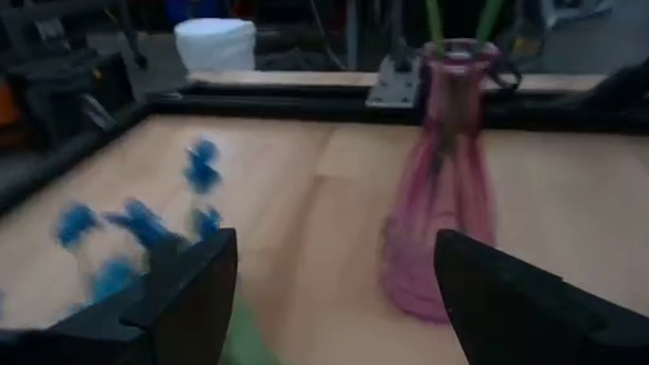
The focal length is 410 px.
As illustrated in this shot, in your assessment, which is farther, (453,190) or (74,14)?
(74,14)

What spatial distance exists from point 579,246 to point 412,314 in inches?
5.18

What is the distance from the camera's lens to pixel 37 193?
0.375 meters

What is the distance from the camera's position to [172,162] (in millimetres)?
417

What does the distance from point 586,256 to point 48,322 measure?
13.56 inches

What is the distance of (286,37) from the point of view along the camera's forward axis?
9.691 ft

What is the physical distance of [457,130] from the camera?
0.644 ft

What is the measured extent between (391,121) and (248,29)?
1.881 metres

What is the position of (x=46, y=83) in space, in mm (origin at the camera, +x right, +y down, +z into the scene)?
(-1306, -466, 1853)

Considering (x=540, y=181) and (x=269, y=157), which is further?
(x=269, y=157)

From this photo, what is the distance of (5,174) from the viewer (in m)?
2.100

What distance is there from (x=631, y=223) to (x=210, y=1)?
10.171 ft

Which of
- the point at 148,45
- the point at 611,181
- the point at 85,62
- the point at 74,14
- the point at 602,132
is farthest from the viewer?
the point at 148,45

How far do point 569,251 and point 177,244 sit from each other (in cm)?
25.4

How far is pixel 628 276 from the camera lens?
0.258 meters

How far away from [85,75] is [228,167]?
1.920 metres

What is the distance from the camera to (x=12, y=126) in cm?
216.0

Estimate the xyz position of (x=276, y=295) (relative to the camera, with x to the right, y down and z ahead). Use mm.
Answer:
(-30, 71, 259)

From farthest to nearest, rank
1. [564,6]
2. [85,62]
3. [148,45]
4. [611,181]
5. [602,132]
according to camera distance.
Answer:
[148,45]
[564,6]
[85,62]
[602,132]
[611,181]

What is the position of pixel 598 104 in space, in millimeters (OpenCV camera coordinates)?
(261, -74, 401)

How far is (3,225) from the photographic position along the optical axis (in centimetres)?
33.7

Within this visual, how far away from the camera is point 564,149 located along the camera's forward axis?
394 mm
